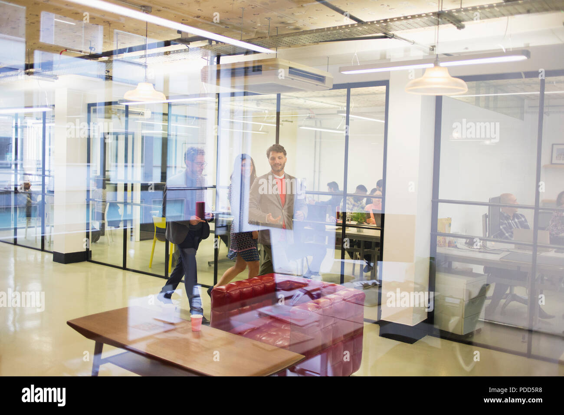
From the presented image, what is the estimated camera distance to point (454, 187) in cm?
444

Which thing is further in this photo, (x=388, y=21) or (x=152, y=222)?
(x=152, y=222)

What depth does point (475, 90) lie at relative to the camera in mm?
4312

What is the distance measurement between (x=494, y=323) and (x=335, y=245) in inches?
67.0

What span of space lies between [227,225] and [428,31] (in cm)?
303

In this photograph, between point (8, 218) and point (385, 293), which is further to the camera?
point (385, 293)

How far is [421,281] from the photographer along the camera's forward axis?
4512mm

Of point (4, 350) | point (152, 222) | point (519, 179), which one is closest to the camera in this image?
point (4, 350)

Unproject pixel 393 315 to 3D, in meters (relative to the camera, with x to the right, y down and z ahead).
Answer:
(1.11, 1.08, 4.52)

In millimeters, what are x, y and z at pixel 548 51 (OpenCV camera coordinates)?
(2296, -1347, 3914)

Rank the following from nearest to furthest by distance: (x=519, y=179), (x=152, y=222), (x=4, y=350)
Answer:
1. (x=4, y=350)
2. (x=519, y=179)
3. (x=152, y=222)

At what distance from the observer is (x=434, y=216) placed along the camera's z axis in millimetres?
4539

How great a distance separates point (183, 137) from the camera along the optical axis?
5.60 metres

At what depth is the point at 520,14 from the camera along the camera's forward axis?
3713mm

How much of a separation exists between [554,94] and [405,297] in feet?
7.41

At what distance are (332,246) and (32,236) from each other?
2917mm

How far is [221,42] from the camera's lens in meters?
4.88

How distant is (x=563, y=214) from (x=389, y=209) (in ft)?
4.92

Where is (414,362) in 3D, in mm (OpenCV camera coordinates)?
(1140, 1326, 3896)

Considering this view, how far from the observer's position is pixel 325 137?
490cm

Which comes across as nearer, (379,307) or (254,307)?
(254,307)

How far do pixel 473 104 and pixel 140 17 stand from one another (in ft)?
10.4

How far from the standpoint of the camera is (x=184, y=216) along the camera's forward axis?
17.0ft
